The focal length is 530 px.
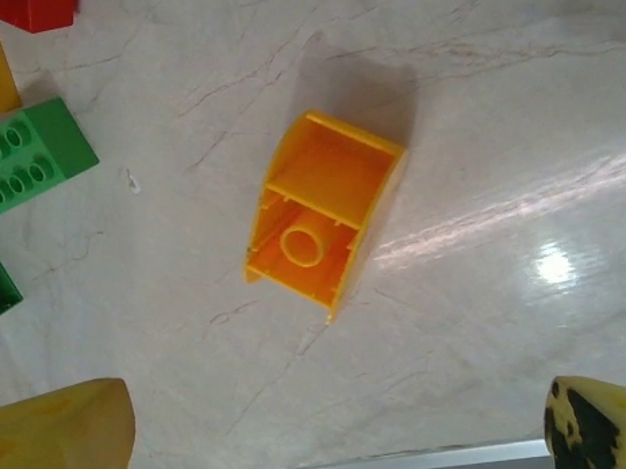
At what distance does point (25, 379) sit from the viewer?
13.84 inches

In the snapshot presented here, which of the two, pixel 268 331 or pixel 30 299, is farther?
pixel 30 299

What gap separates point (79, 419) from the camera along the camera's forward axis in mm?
78

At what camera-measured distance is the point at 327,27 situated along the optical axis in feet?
0.528

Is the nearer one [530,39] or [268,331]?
[530,39]

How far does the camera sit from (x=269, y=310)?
0.231m

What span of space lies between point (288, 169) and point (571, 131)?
0.082 m

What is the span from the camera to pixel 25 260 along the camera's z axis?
28.7cm

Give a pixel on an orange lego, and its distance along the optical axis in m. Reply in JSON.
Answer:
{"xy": [323, 210], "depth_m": 0.144}

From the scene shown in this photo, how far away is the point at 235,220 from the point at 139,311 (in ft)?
0.289

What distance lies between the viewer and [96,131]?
0.726 ft

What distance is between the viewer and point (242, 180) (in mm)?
203

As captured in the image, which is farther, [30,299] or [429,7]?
[30,299]

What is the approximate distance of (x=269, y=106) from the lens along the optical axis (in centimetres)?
18.3

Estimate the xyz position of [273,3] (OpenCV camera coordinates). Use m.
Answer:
(-0.012, -0.073, 0.164)

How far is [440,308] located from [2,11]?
0.611 feet

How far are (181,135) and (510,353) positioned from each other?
14.7 cm

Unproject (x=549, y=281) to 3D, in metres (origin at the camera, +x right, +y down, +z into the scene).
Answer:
(0.078, 0.015, 0.172)
